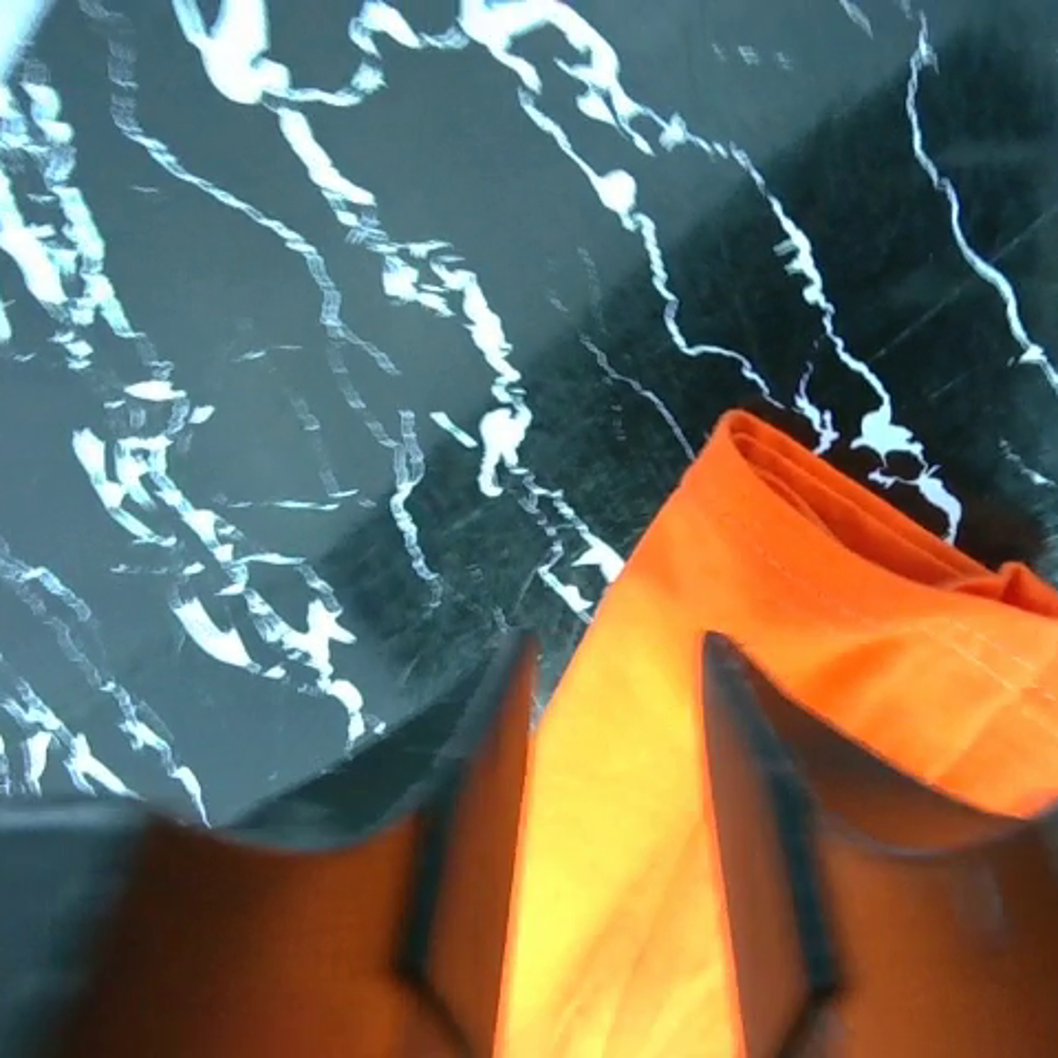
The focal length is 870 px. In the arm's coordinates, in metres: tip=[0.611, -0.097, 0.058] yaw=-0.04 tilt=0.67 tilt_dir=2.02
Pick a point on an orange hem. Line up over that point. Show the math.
Orange hem: pixel (792, 552)
Going straight down, the gripper lands at: (666, 594)
Offset right in the picture ≈ 0.027 m
Offset up in the picture ≈ 0.015 m
Picture right, in the arm's axes = (cos(yaw), sin(yaw)) = (cos(-0.04), sin(-0.04)) = (0.999, -0.040)
Picture up, in the arm's axes = (-sin(yaw), cos(yaw)) = (0.040, 0.999)
Move = offset right × picture right + offset up × picture up = 0.027 × (0.999, -0.040) + 0.015 × (0.040, 0.999) = (0.028, 0.014) m
Goal = tip + move = (0.611, -0.097) + (0.028, 0.014) = (0.639, -0.083) m
Length of the move = √(0.028² + 0.014²) = 0.031 m
Lined up before the move (within 0.02 m)? 0.031 ≥ 0.02, so no
